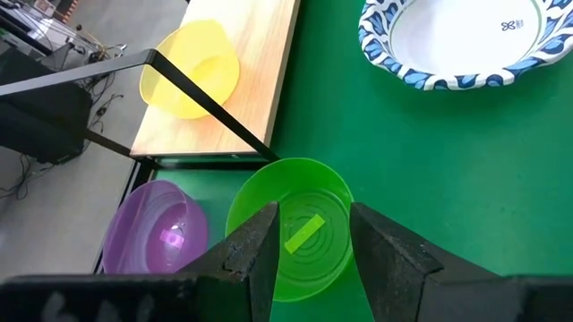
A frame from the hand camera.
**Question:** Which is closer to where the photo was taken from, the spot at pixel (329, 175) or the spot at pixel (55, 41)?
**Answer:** the spot at pixel (329, 175)

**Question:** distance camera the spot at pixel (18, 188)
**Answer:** 2.243 m

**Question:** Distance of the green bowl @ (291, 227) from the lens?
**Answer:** 0.284 m

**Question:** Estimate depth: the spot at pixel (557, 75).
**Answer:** 0.239 m

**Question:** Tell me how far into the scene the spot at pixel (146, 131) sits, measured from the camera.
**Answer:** 0.369 m

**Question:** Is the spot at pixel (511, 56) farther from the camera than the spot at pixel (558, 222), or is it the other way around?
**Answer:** the spot at pixel (511, 56)

